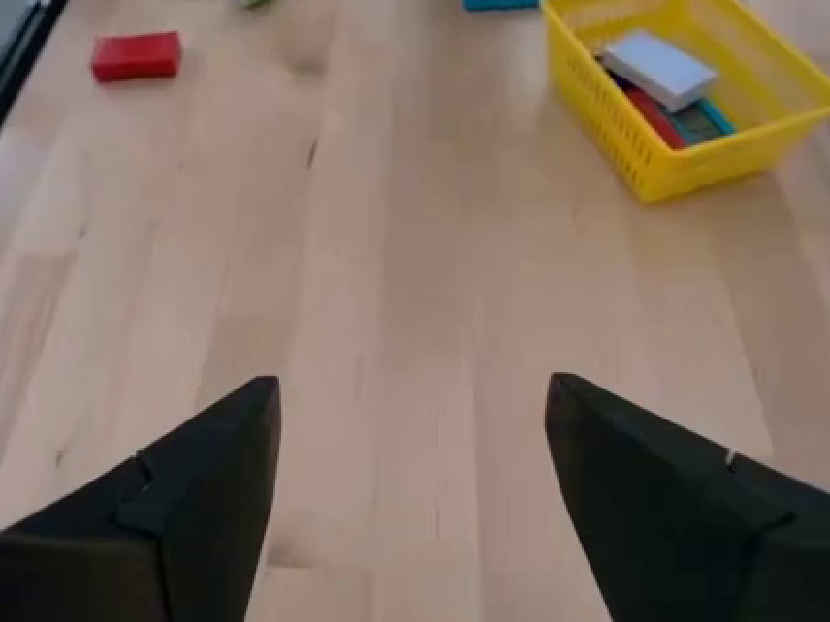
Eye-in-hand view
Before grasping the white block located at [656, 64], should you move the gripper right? Yes
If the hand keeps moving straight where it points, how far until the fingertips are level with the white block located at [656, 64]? 0.33 m
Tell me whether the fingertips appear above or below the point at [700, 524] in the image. Above
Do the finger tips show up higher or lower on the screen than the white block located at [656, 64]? Lower
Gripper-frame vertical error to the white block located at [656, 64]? Up 0.06 m
